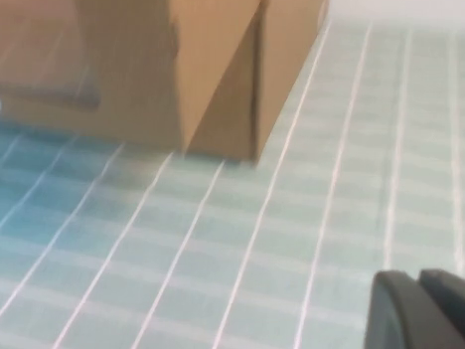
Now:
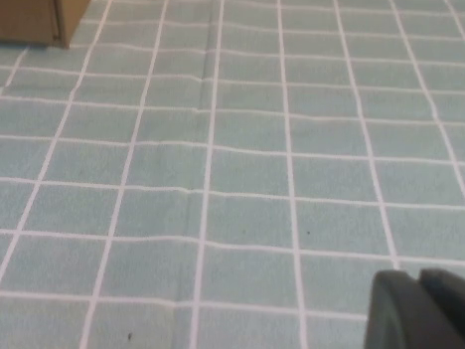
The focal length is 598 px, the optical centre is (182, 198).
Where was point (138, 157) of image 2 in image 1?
[317, 286]
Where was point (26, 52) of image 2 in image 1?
[222, 166]
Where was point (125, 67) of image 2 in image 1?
[307, 191]
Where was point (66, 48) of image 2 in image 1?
[255, 167]
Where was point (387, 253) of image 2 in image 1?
out of view
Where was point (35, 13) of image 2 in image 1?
[235, 138]
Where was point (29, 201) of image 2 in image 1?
[223, 314]
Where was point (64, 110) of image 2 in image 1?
[253, 229]
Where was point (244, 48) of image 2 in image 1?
[419, 184]
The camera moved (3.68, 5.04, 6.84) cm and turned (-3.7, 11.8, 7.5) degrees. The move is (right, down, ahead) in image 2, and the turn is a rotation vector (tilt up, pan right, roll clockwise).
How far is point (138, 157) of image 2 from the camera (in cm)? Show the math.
In image 1: (317, 286)
Lens distortion: small
Corrected for the turn = (317, 286) rotated by (3.7, -11.8, -7.5) degrees = (199, 235)
Parallax in y = 235 - 157 = 78 px
Pixels from centre = 235 - 198 = 37 px
Depth = (focal length · move down - pixels from centre · move ahead) / parallax = (598 · 5.04 - 37 · 6.84) / 78 = (3013.92 - 253.08) / 78 = 2760.84 / 78 = 35.4 cm
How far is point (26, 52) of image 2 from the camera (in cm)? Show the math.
In image 1: (222, 166)
Lens distortion: small
Corrected for the turn = (222, 166) rotated by (3.7, -11.8, -7.5) degrees = (91, 130)
Parallax in y = 130 - 52 = 78 px
Pixels from centre = 130 - 198 = -68 px
Depth = (focal length · move down - pixels from centre · move ahead) / parallax = (598 · 5.04 - (-68) · 6.84) / 78 = (3013.92 - (-465.12)) / 78 = 3479.04 / 78 = 44.6 cm
